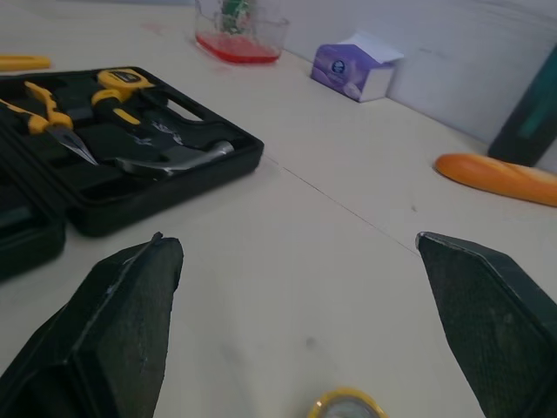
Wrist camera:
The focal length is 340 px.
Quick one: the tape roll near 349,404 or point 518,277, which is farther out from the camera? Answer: The tape roll near 349,404 is further.
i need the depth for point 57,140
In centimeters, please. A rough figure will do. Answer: 29 centimeters from the camera.
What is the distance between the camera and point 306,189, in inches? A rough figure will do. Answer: Point 306,189 sits about 14 inches away.
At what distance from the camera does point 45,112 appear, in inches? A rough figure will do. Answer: Roughly 13 inches.
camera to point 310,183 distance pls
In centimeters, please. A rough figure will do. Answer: About 38 centimeters from the camera.
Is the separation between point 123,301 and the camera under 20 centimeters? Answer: yes
